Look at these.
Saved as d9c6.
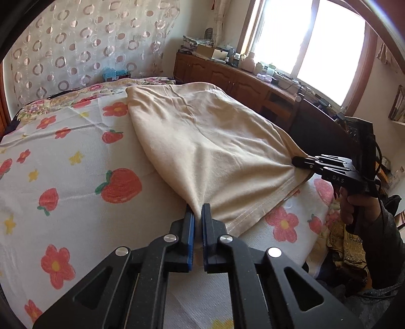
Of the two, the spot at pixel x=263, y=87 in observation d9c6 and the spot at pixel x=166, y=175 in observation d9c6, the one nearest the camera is the spot at pixel x=166, y=175 in observation d9c6.
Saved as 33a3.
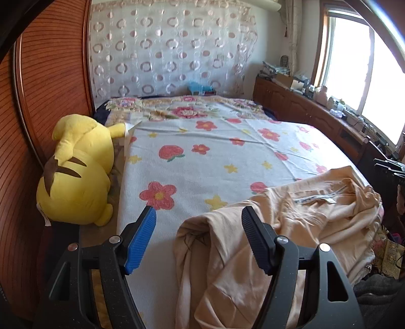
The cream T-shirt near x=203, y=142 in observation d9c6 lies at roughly 20.1cm from the camera.
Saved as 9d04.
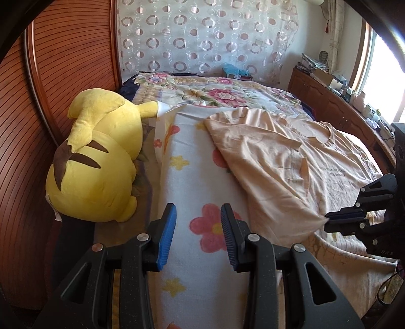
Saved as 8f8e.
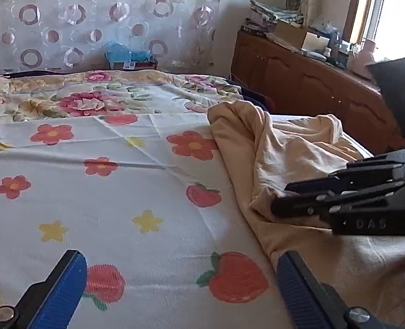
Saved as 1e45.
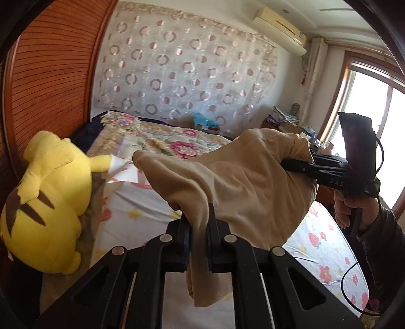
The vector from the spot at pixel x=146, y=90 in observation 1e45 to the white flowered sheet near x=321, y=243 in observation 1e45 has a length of 196.1cm.
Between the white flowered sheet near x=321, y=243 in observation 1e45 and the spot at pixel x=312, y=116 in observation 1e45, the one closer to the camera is the white flowered sheet near x=321, y=243 in observation 1e45.
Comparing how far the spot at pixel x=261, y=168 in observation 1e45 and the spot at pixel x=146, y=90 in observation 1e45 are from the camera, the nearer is the spot at pixel x=261, y=168 in observation 1e45.
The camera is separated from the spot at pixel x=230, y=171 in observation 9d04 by 19.6cm.
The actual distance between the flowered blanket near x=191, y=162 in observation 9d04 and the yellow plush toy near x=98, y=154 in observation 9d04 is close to 24.0cm.
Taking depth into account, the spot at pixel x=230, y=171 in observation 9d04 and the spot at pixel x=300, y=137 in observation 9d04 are 19.2cm apart.
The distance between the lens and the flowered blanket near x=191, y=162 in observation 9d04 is 20.2cm.
